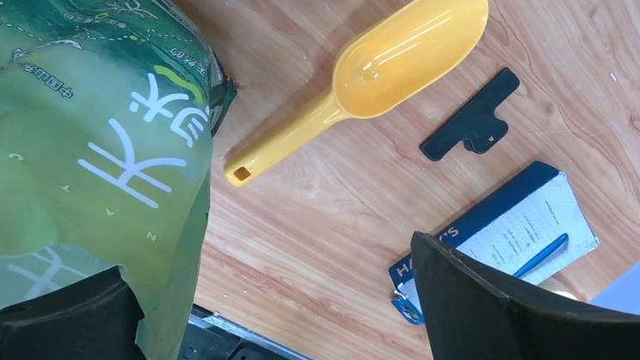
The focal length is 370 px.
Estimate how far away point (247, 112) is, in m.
0.31
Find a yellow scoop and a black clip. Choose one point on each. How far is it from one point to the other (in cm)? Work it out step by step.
Yellow scoop: pixel (406, 52), depth ~ 26.6 cm
Black clip: pixel (473, 126), depth ~ 33.0 cm
Offset in the image plane ~ 8.9 cm
Depth offset = 33.0 - 26.6 = 6.4 cm
Distance = sqrt(offset in the image plane**2 + depth offset**2) = sqrt(8.9**2 + 6.4**2) = 11.0 cm
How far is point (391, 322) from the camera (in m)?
0.43
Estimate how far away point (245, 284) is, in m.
0.38
